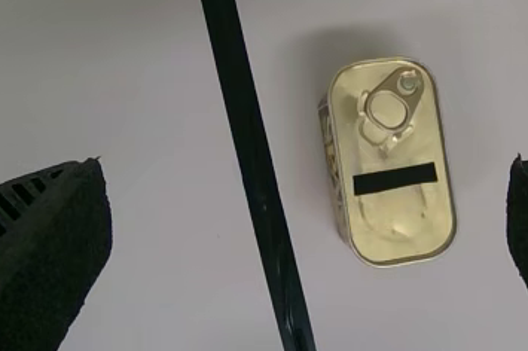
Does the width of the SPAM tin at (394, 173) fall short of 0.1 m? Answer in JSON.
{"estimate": true}
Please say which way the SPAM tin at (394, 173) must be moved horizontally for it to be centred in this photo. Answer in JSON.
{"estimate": "left"}
